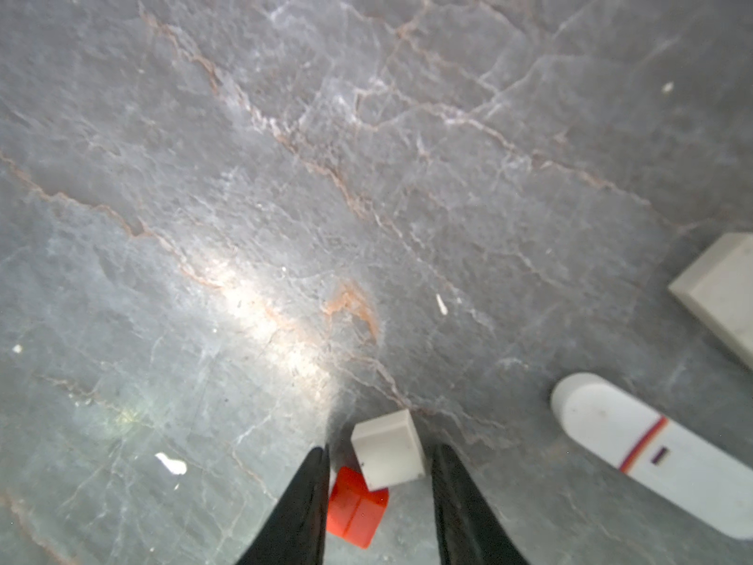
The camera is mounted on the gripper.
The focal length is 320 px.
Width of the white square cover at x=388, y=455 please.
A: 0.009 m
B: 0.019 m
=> B
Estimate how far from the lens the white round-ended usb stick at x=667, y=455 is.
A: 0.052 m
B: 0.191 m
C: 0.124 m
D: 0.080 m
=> D
